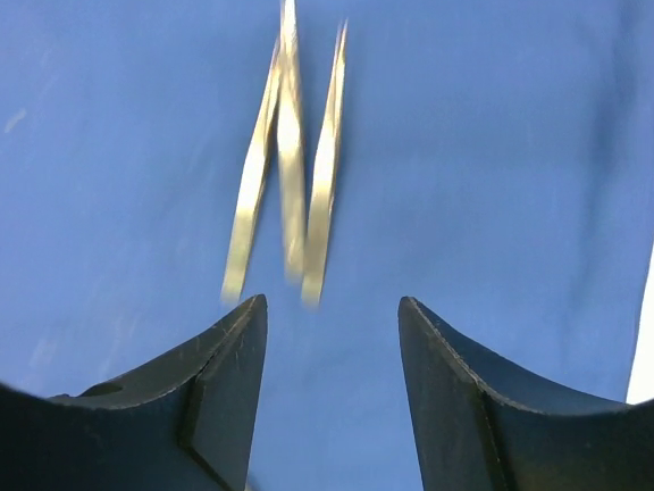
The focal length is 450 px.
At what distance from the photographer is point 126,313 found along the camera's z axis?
0.251 metres

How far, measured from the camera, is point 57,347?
26.3 centimetres

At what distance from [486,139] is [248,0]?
0.120 metres

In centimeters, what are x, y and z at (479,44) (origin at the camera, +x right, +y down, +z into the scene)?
(6.5, -8.5, 18.8)

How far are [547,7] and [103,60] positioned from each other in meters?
0.193

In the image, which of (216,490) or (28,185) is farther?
(28,185)

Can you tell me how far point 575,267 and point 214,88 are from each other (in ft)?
0.638

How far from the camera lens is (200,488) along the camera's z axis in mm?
77

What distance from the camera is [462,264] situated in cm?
22.4

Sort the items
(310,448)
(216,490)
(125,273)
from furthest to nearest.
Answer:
1. (310,448)
2. (125,273)
3. (216,490)

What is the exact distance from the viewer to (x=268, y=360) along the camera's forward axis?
0.837ft

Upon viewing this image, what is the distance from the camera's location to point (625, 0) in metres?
0.178

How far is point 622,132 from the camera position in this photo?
0.196 m

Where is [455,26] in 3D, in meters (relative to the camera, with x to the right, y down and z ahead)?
(0.054, -0.092, 0.186)

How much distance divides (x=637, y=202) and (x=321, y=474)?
23.8cm

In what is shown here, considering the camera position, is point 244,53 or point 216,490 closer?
point 216,490

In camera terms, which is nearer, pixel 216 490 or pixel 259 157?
pixel 216 490

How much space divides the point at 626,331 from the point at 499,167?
0.117 meters

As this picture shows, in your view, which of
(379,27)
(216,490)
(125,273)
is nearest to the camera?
(216,490)

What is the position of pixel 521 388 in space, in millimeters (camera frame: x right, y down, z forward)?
(32, 24, 72)

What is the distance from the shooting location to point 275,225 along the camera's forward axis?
0.739 feet

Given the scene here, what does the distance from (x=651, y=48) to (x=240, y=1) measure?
174mm

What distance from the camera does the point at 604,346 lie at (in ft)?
0.772
